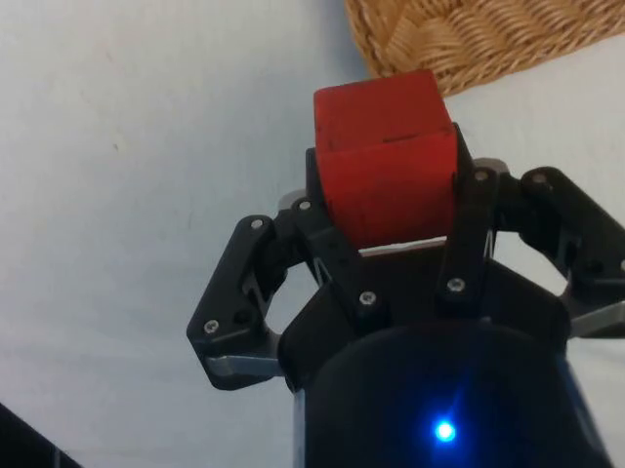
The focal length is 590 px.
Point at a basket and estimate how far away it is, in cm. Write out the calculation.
Position in the image: (472, 41)
Edge pixels: (358, 47), (581, 47)
Span in the image = 581 - 358 = 223 px
True span ~ 12.7 cm
Distance = focal length * true span / span in the image = 590 * 12.7 / 223 = 33.6 cm
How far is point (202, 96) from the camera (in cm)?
42.1
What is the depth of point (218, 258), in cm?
51.8
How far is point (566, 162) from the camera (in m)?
0.47
